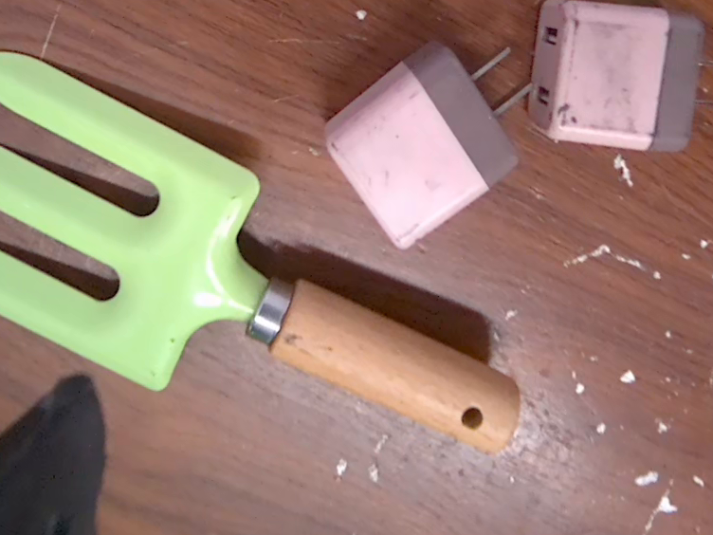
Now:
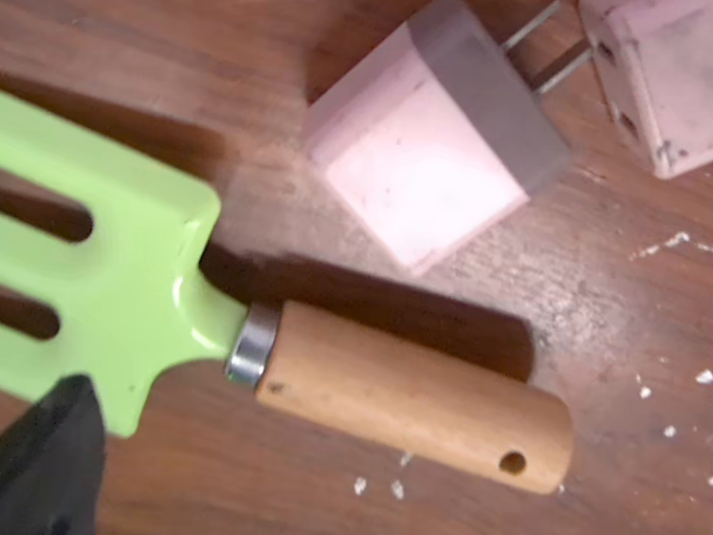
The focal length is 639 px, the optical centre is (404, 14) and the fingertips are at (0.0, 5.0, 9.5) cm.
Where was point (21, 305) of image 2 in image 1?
[88, 273]
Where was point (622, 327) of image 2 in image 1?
[559, 326]
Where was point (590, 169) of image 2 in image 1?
[534, 188]
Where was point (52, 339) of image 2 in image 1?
[110, 299]
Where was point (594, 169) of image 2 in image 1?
[537, 188]
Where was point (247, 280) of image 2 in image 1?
[268, 261]
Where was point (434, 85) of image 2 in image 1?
[424, 96]
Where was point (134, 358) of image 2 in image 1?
[175, 316]
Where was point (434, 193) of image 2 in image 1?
[420, 177]
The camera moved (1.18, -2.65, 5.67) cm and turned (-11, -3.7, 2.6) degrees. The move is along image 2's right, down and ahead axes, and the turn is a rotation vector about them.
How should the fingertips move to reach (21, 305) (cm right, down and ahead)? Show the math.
Same point in image 1: (88, 273)
Lens distortion: small
With the camera's turn undone = (88, 273) rotated by (11, 3.7, -2.6) degrees = (162, 146)
Disparity in y = 146 − 305 = -159 px
Pixels from centre = 146 − 14 = 132 px
Depth = (focal length × move down − pixels from centre × move ahead) ÷ disparity = (639 × (-2.65) − 132 × 5.67) ÷ (-159) = (-1693.35 − 748.44) ÷ (-159) = -2441.79 ÷ (-159) = 15.4 cm
Right of the camera ≈ -9.3 cm
Down from the camera ≈ 6.5 cm
Offset = (right, down, depth) − fingertips = (-9.3, 6.5, 15.4) − (0.0, 5.0, 9.5) = (-9.3, 1.5, 5.9) cm
If I closed now, would that point be between the fingertips? no
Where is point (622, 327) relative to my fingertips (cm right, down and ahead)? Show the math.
Same point in image 1: (559, 326)
Lens distortion: small
With the camera's turn undone = (559, 326) rotated by (11, 3.7, -2.6) degrees = (602, 182)
Disparity in y = 182 − 327 = -145 px
Pixels from centre = 182 − 14 = 168 px
Depth = (focal length × move down − pixels from centre × move ahead) ÷ disparity = (639 × (-2.65) − 168 × 5.67) ÷ (-145) = (-1693.35 − 952.56) ÷ (-145) = -2645.91 ÷ (-145) = 18.2 cm
Right of the camera ≈ 6.2 cm
Down from the camera ≈ 8.3 cm
Offset = (right, down, depth) − fingertips = (6.2, 8.3, 18.2) − (0.0, 5.0, 9.5) = (6.2, 3.3, 8.7) cm
If I closed now, would that point be between the fingertips? no
